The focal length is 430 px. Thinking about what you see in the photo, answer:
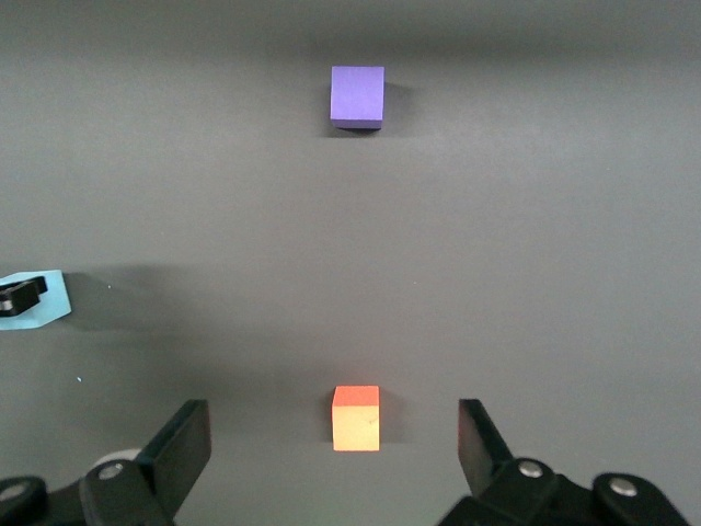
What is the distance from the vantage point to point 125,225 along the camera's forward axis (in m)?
0.59

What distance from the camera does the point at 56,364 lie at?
62.0 cm

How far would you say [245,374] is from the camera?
60.7 cm

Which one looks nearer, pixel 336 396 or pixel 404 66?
pixel 404 66

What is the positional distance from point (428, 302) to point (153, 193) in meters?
0.41

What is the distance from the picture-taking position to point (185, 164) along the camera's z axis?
57.1 centimetres

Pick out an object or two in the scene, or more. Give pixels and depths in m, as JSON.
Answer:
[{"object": "purple block", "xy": [359, 95], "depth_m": 0.495}, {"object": "blue block", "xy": [42, 306], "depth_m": 0.547}, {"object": "orange block", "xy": [357, 416], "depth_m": 0.550}]

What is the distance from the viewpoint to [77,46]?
1.826 feet

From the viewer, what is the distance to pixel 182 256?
23.16 inches

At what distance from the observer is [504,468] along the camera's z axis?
110mm

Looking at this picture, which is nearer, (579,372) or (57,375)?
(579,372)

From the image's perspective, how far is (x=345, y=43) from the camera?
54.0 cm

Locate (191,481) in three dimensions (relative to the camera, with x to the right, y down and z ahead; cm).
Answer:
(-5.2, 6.9, 13.4)

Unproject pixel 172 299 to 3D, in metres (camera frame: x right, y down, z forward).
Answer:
(-0.256, 0.050, 0.597)

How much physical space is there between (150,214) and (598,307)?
62.5 cm

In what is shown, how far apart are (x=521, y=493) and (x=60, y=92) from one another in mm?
699

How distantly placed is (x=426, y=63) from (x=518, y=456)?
556mm

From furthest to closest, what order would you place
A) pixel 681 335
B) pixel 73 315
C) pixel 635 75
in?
1. pixel 73 315
2. pixel 681 335
3. pixel 635 75
